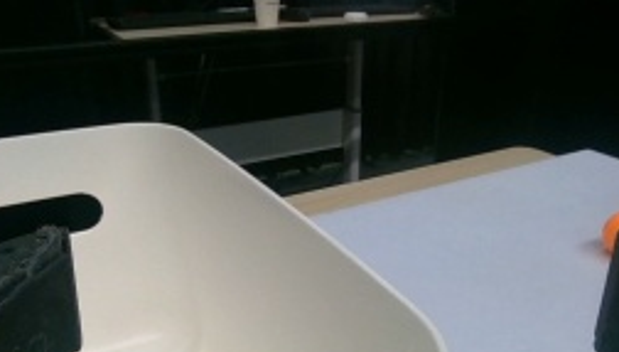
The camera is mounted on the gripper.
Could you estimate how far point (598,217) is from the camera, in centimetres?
53.4 cm.
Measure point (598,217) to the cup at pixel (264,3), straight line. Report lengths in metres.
1.165 m.
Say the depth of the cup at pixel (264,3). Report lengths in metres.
1.496 m.
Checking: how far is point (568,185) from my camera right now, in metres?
0.602 m.
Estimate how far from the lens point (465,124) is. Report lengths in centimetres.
156.5 cm.
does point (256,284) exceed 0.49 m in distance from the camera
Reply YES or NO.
NO.
